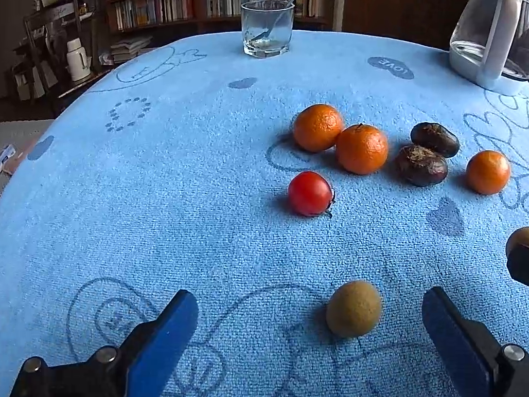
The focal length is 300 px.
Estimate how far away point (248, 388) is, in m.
0.12
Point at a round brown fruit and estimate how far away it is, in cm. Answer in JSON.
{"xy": [419, 164], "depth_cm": 20.4}
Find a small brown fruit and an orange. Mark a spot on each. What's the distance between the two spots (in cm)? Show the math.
Small brown fruit: pixel (354, 307), depth ~ 13.1 cm
Orange: pixel (362, 144), depth ~ 20.5 cm
Difference across the image ~ 9.1 cm
Depth difference = 20.5 - 13.1 = 7.4 cm
Distance = sqrt(difference across the image**2 + depth difference**2) = sqrt(9.1**2 + 7.4**2) = 11.7 cm
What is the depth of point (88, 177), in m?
0.19
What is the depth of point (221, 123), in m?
0.25
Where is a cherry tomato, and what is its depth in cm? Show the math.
Pixel: (311, 195)
Edge pixels: (293, 178), (325, 211)
Size in pixels = sqrt((325 - 293)**2 + (211 - 178)**2) = 46 px
Real size ~ 2.8 cm
Distance = focal length * real size / size in pixels = 300 * 2.8 / 46 = 18.3 cm
